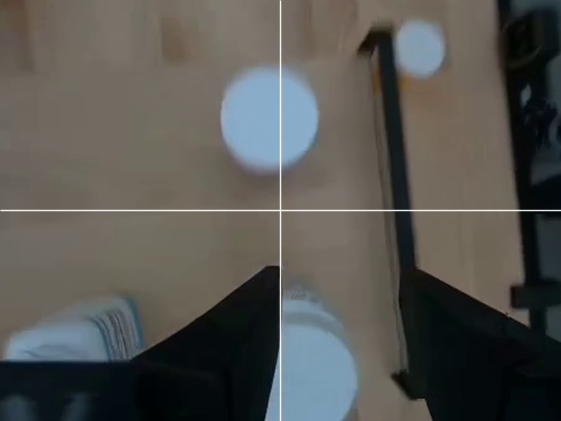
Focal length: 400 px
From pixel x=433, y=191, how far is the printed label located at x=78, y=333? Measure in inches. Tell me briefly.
Around 13.6 inches, point to point.

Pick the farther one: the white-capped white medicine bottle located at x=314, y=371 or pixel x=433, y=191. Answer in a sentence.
It's pixel x=433, y=191.

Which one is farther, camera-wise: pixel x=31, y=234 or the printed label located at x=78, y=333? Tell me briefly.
Pixel x=31, y=234.

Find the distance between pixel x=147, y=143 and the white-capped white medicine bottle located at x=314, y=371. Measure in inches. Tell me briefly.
Best guess: 6.1 inches.

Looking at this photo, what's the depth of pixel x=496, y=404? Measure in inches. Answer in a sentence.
It's about 2.4 inches away.

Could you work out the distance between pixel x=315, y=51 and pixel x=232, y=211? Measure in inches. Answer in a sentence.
My estimate is 9.0 inches.

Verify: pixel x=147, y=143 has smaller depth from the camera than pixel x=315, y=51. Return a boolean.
true

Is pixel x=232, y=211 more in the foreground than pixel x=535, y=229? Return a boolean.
true

